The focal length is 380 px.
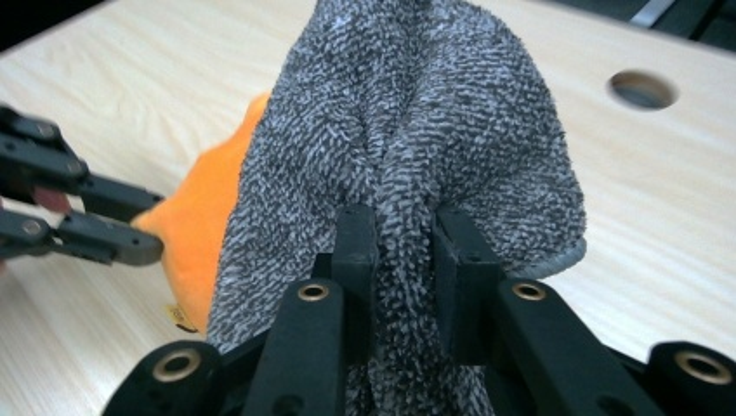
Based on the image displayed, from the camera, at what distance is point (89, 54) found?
1.282ft

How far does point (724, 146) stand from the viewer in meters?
0.275

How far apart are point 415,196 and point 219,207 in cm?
10.6

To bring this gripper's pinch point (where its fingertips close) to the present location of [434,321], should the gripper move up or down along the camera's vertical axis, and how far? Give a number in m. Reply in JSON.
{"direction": "down", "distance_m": 0.019}

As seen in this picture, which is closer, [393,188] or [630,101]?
[393,188]

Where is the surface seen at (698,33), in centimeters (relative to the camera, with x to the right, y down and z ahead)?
(90.9, -47.8, 103.1)

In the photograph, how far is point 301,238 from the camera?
0.098 meters

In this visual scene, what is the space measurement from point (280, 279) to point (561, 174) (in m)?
0.078

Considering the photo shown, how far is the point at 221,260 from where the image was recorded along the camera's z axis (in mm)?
101

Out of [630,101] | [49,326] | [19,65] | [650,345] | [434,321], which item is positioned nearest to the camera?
[434,321]

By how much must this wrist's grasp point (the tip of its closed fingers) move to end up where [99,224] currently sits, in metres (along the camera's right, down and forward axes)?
(-0.126, 0.001, 0.051)

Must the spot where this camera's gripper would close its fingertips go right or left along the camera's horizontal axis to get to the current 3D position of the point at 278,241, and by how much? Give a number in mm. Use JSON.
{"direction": "left", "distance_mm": 32}

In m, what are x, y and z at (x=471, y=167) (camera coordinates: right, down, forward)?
(0.027, -0.010, 0.096)

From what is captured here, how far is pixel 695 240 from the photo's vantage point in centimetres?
23.5

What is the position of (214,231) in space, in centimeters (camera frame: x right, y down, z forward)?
(-6.6, 1.0, 16.3)

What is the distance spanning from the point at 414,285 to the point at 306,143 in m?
0.047

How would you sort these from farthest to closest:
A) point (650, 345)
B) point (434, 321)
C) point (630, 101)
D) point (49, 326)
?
point (630, 101) > point (49, 326) > point (650, 345) > point (434, 321)

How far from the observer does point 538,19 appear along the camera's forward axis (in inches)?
14.79

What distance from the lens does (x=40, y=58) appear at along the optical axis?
0.393 m

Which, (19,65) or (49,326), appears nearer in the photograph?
(49,326)

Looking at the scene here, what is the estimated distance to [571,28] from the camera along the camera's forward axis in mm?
364

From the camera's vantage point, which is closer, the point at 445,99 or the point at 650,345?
the point at 445,99

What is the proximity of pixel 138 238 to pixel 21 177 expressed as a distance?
0.223 feet

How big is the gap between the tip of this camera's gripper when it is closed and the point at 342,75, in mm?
49

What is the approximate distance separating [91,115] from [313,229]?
345 mm

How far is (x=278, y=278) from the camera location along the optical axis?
95 mm

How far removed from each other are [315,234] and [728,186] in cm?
30.4
